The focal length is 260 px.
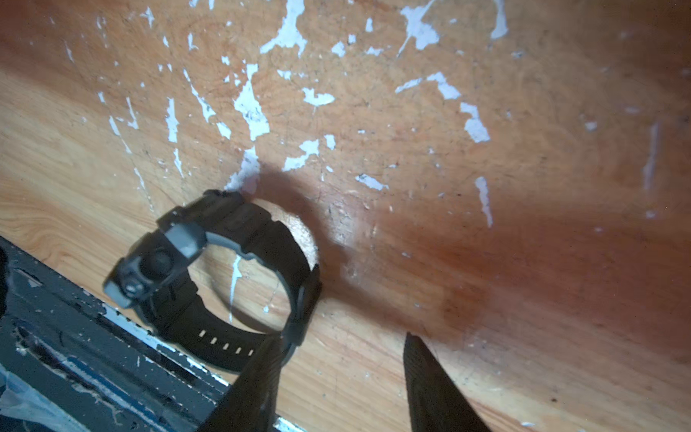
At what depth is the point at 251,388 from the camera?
0.239 feet

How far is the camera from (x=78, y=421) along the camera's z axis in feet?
0.70

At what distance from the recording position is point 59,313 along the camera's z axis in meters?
0.20

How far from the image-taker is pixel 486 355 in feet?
0.38

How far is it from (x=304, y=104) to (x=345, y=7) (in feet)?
0.13

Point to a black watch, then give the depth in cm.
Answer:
(230, 267), 14.2 cm

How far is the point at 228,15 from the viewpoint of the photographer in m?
0.11

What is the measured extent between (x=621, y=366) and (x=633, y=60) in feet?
0.34

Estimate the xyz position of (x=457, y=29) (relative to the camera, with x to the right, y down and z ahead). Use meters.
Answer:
(0.041, -0.064, 0.092)

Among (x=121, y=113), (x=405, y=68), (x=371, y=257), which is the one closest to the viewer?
(x=405, y=68)

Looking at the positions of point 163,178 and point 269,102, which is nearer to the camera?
point 269,102

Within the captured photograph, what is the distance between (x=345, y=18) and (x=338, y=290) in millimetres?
111

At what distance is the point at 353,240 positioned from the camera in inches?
4.72

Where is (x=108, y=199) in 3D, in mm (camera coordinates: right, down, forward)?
(-145, -10, 156)

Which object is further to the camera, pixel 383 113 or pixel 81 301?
pixel 81 301

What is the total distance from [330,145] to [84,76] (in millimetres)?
152

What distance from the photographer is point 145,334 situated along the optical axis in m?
0.18

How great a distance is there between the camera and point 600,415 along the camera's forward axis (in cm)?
10.7
